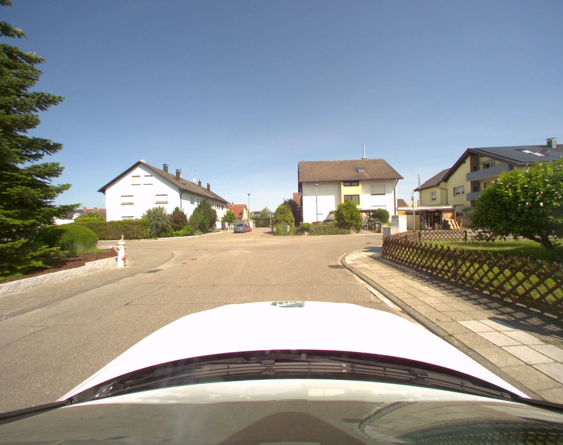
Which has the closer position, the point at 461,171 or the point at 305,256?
the point at 305,256

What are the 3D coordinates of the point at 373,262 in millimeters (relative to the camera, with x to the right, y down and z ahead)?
(3014, 1380, 7179)

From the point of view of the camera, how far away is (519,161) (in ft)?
76.3

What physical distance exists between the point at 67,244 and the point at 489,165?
148 feet

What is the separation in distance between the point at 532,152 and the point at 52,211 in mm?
42055

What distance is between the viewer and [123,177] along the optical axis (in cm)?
2882

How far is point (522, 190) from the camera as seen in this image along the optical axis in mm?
5488

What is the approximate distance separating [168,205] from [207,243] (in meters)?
16.3

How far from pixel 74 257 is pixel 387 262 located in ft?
39.9

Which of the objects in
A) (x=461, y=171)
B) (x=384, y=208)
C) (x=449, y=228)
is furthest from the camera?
(x=461, y=171)

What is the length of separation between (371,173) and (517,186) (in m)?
24.8

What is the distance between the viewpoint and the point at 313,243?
13752mm

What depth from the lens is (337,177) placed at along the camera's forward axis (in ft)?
93.4

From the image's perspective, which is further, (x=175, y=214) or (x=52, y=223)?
(x=175, y=214)

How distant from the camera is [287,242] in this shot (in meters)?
15.2

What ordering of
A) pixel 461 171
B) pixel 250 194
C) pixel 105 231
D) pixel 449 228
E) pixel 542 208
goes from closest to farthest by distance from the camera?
1. pixel 542 208
2. pixel 449 228
3. pixel 105 231
4. pixel 461 171
5. pixel 250 194

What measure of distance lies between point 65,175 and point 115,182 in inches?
1122

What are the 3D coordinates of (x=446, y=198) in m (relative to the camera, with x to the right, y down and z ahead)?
(26.35, -3.59, 34.48)

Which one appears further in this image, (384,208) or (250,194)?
(250,194)

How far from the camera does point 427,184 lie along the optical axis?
38982 mm

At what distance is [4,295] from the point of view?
482cm

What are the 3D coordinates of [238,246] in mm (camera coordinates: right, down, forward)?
(-3020, 1613, 13446)

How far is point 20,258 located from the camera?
5881 millimetres
